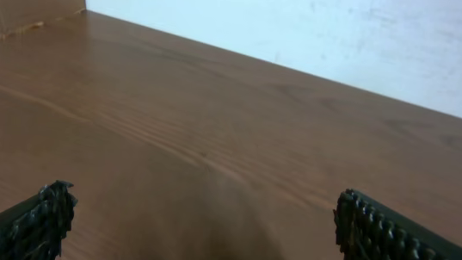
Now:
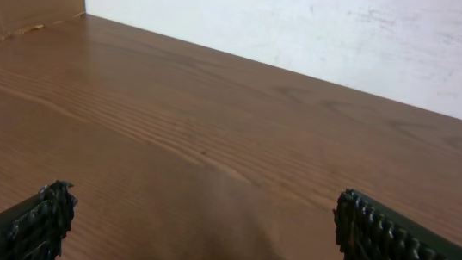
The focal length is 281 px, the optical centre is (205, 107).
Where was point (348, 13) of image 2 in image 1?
[349, 11]
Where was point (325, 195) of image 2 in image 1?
[322, 195]
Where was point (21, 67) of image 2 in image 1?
[22, 67]
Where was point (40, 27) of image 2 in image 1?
[41, 24]
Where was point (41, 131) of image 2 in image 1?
[43, 132]
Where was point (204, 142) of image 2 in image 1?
[203, 143]
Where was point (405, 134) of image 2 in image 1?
[403, 134]
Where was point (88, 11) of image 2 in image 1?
[88, 7]
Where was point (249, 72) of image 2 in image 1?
[250, 70]
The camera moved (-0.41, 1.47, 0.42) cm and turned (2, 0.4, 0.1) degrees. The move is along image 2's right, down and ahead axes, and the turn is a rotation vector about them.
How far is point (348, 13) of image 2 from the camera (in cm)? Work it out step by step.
In image 1: (349, 11)
Lens distortion: small
Corrected for the turn = (349, 11) rotated by (-2, -0.4, -0.1) degrees = (345, 22)
Disparity in y = 22 − 13 = 9 px, too small to triangulate
Depth ≈ 51.6 cm
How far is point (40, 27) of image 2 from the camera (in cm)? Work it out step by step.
In image 1: (41, 24)
Lens distortion: small
Corrected for the turn = (41, 24) rotated by (-2, -0.4, -0.1) degrees = (40, 35)
Disparity in y = 35 − 27 = 8 px, too small to triangulate
Depth ≈ 60.4 cm
